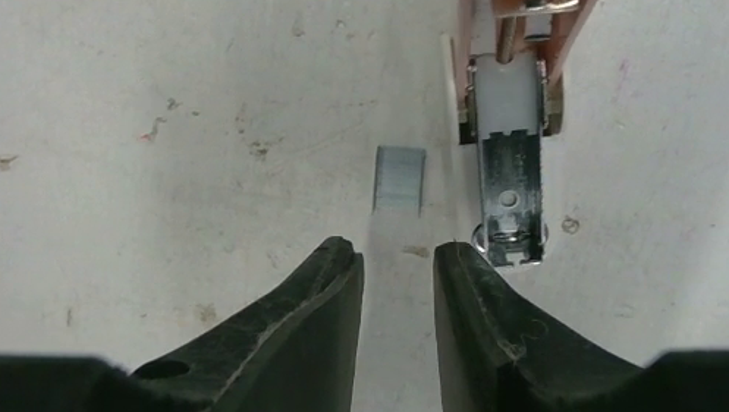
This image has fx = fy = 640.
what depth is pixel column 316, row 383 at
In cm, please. 8.8
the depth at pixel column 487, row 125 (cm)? 14.4
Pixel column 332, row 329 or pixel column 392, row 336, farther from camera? pixel column 392, row 336
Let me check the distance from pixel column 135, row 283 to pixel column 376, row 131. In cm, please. 8.5
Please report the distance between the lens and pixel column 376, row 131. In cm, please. 16.8
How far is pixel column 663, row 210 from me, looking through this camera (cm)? 16.9
